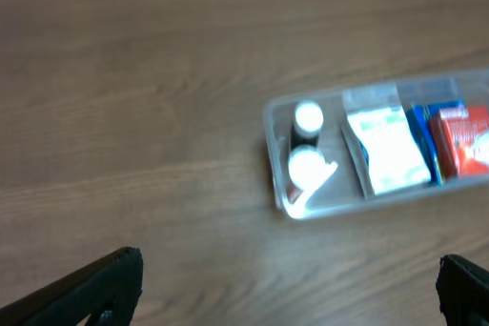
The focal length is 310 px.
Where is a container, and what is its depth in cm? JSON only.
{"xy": [488, 87], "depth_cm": 39.9}
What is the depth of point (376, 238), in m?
0.404
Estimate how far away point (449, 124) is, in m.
0.383
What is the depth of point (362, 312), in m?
0.376
